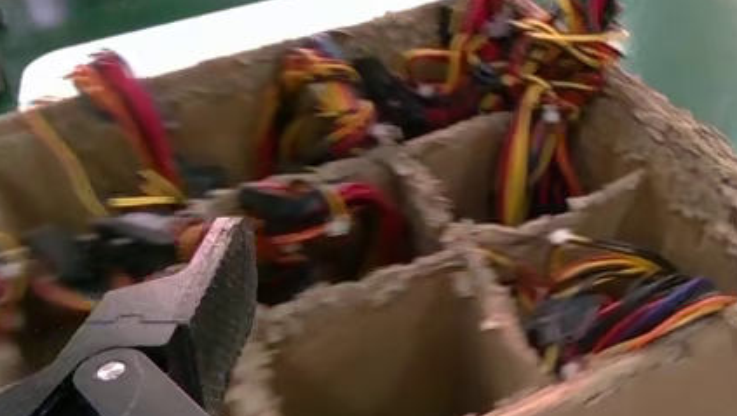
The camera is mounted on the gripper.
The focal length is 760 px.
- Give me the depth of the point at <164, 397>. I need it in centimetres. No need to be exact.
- Around 10cm.
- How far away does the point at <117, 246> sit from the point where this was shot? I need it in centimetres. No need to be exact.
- Looks like 31cm.
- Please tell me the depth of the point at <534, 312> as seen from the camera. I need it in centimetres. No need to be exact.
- That's 28cm.
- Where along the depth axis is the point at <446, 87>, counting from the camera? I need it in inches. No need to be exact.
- Maybe 16in.
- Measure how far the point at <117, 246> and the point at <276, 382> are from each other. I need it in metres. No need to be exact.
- Somewhere around 0.08m.
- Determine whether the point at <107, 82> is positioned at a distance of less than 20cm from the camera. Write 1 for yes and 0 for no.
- 0
